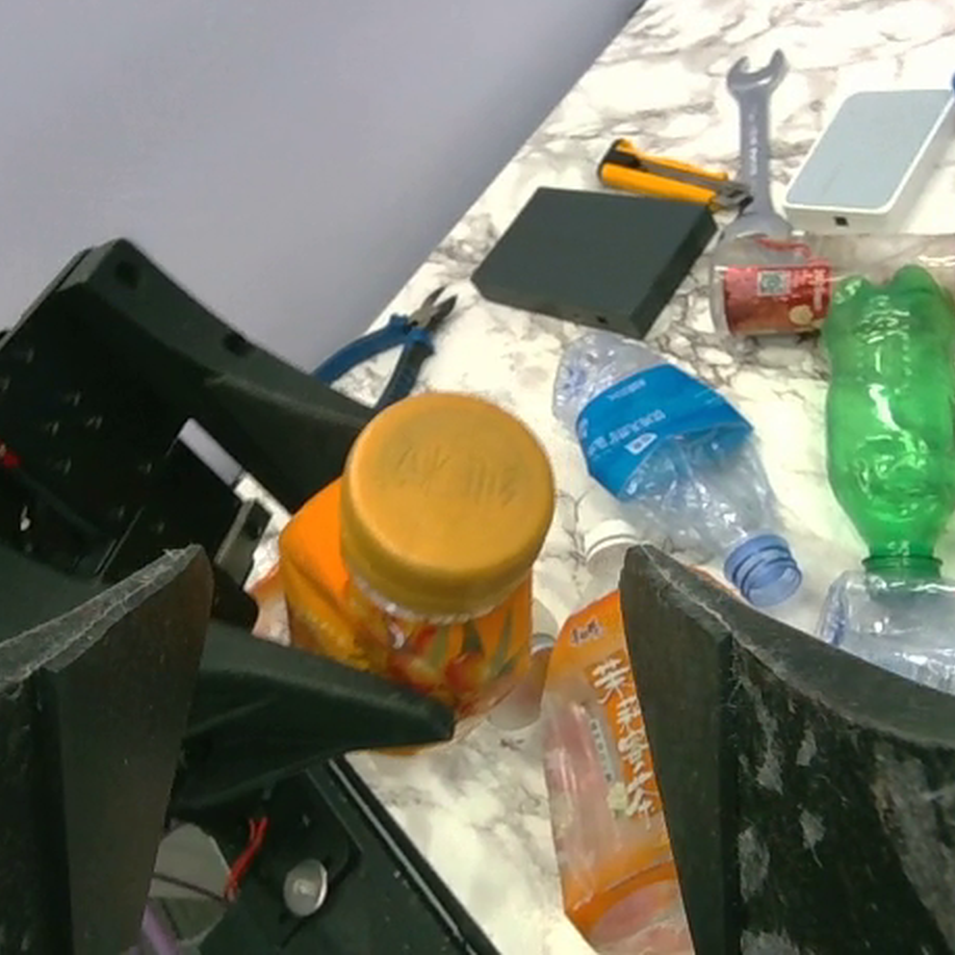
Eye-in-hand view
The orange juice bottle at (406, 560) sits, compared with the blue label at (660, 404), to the left in the photo.
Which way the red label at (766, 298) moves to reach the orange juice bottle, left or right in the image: left.
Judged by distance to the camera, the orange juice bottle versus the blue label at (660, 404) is closer.
